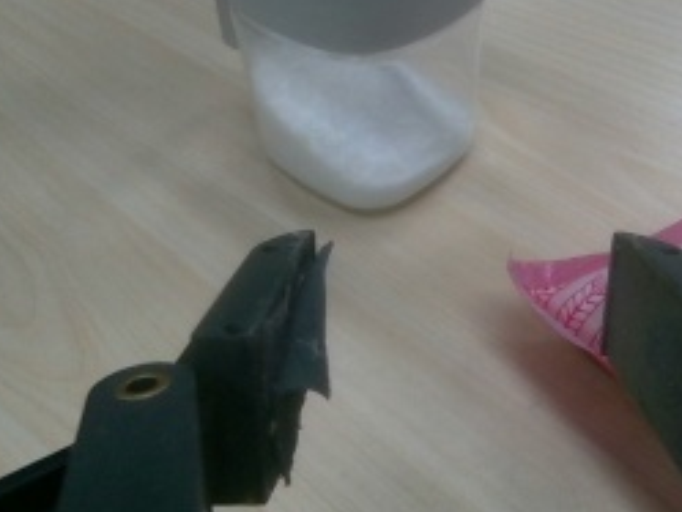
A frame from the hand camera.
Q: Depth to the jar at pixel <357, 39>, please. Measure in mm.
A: 164 millimetres.
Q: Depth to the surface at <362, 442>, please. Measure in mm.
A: 165 millimetres.
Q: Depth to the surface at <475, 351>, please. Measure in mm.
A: 179 millimetres.
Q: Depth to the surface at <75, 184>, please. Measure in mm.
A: 245 millimetres.
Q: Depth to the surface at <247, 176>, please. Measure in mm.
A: 239 millimetres.
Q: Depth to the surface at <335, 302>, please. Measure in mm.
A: 196 millimetres.
